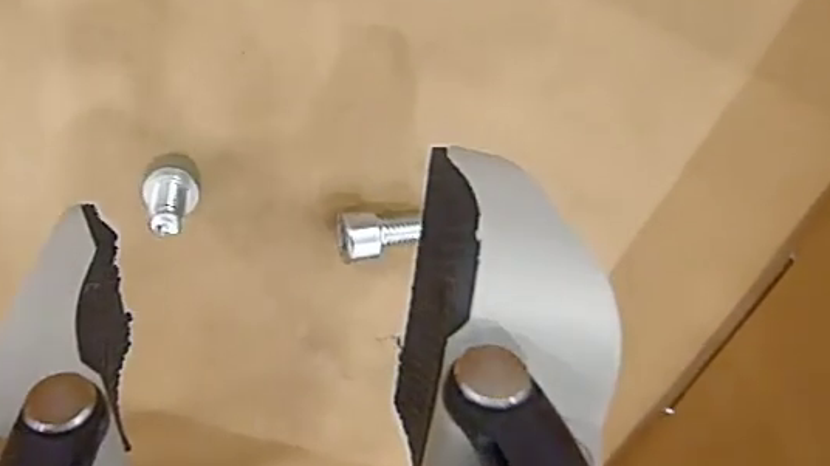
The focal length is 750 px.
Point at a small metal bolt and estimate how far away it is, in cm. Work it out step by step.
Position in the image: (172, 192)
Endpoints: (171, 155), (171, 236)
Apparent size = 236 − 155 = 81 px
Physical size ≈ 1.8 cm
Distance from the camera = focal length × physical size ÷ apparent size = 750 × 1.8 ÷ 81 = 16.7 cm
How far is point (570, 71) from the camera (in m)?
0.160
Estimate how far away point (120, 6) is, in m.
0.148
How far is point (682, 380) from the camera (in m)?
0.205
